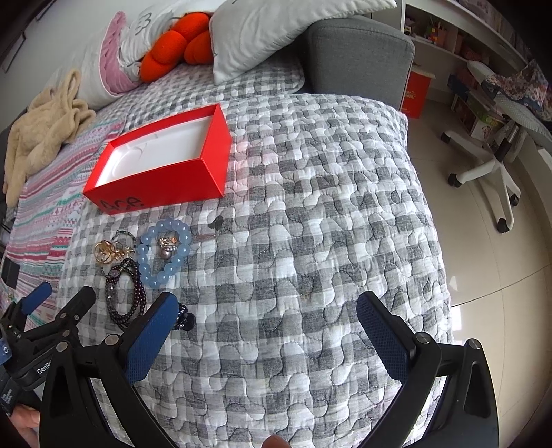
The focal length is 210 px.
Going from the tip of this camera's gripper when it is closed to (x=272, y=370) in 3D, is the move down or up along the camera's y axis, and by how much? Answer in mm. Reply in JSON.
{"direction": "down", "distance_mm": 66}

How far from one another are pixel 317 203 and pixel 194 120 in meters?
0.17

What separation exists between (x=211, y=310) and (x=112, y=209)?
0.19 metres

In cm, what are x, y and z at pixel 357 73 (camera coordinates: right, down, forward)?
(15.2, -27.7, 26.7)

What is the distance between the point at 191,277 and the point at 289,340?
3.94 inches

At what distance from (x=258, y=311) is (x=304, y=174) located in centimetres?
13.9

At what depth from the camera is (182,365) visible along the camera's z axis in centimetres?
14.0

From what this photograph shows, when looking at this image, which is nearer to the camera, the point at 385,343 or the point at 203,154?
the point at 385,343

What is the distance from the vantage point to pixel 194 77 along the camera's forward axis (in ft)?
1.45

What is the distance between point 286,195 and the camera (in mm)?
201

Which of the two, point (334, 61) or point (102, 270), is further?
point (334, 61)

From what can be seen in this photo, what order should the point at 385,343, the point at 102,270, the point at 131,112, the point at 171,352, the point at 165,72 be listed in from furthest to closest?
1. the point at 165,72
2. the point at 131,112
3. the point at 102,270
4. the point at 171,352
5. the point at 385,343

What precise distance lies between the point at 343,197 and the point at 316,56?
0.884 ft

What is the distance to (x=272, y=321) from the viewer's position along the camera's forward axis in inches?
6.01

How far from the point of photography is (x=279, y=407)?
0.387 feet

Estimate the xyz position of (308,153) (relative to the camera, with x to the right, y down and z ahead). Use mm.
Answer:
(43, -89, 223)

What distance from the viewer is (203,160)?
0.16m

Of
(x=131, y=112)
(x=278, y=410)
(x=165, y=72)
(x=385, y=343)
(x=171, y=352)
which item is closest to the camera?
(x=385, y=343)

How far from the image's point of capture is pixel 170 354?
5.75 inches

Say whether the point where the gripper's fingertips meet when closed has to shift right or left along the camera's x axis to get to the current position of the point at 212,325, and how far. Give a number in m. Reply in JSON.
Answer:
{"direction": "left", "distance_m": 0.047}

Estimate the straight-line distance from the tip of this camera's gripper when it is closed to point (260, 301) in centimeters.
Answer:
3.6

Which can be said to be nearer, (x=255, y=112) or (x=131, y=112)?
(x=255, y=112)

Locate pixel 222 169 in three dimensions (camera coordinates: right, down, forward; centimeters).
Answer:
(-5.0, -6.7, 21.2)

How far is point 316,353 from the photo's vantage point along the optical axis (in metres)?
0.14

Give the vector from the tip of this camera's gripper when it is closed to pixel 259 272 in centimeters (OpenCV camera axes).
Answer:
(-1.0, -0.4, 4.2)

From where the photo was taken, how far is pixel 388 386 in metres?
0.11

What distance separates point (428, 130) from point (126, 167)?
48.52 inches
